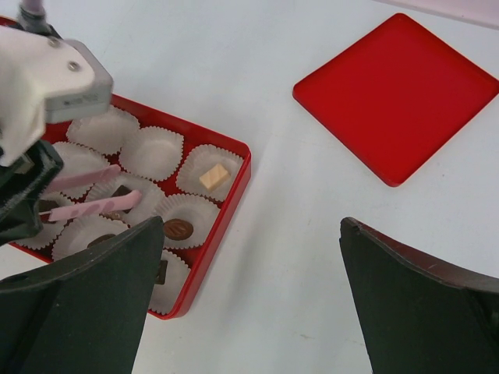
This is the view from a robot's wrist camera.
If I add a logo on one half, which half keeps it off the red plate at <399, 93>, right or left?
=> Left.
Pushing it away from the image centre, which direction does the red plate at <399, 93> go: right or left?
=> Right.
